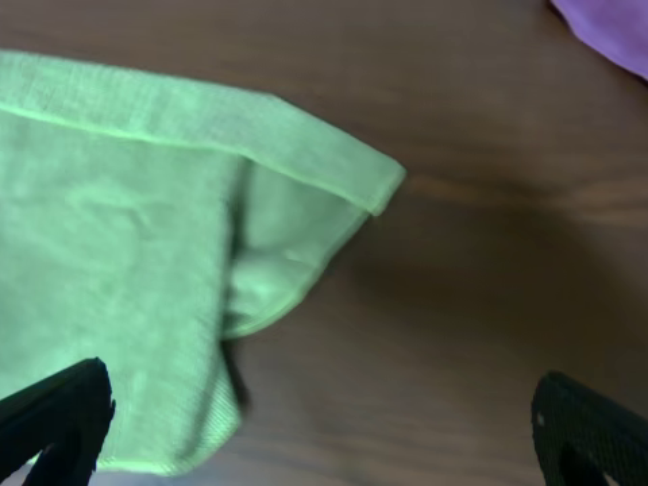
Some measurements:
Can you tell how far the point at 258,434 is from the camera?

25 cm

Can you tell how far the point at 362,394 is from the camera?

26 cm

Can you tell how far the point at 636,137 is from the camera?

33 cm

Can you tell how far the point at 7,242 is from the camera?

27 cm

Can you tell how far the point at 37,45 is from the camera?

33 cm

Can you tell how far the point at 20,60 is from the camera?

30 cm

